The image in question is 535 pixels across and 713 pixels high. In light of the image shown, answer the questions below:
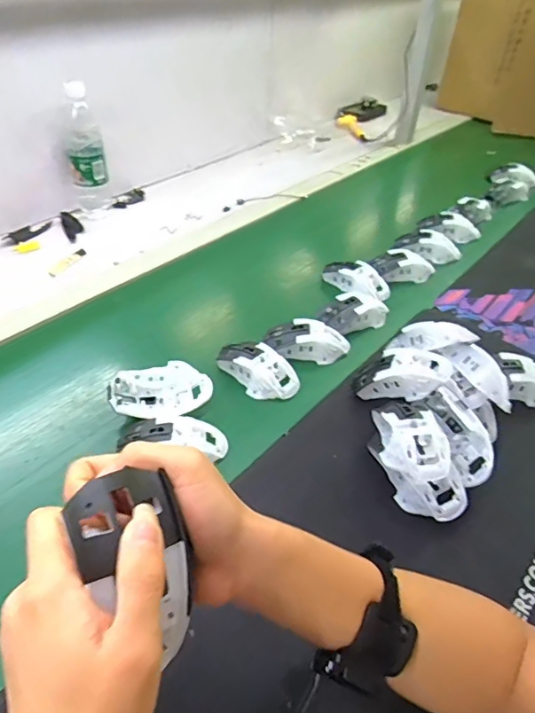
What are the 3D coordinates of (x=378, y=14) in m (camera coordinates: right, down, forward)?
(0.268, -0.828, 1.249)

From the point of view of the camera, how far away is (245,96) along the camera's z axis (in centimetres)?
119.9

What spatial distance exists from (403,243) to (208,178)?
19.04 inches

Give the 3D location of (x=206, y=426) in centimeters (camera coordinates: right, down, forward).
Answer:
(-6.8, 7.7, 55.5)

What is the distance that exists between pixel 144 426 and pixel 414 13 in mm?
1200

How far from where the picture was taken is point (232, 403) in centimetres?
61.5

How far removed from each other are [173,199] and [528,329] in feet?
2.347

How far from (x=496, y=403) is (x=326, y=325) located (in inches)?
9.50

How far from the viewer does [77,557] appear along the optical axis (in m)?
0.229

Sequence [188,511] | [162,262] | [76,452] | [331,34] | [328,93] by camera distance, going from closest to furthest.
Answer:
[188,511], [76,452], [162,262], [331,34], [328,93]

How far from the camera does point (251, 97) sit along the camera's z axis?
3.998ft

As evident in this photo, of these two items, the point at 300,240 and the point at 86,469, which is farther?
the point at 300,240

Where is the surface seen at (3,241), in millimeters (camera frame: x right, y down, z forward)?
(-453, -196, 862)

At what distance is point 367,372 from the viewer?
1.991 ft

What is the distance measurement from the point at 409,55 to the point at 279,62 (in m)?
0.320

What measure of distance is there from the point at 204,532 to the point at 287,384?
0.366m

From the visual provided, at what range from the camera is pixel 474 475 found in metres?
0.511

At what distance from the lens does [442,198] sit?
1.522 meters

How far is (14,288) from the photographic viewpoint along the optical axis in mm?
775

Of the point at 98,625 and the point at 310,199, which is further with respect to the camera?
the point at 310,199

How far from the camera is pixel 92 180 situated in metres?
0.928

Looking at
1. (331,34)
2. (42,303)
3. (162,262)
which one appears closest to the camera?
(42,303)

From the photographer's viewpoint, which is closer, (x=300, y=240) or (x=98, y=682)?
(x=98, y=682)
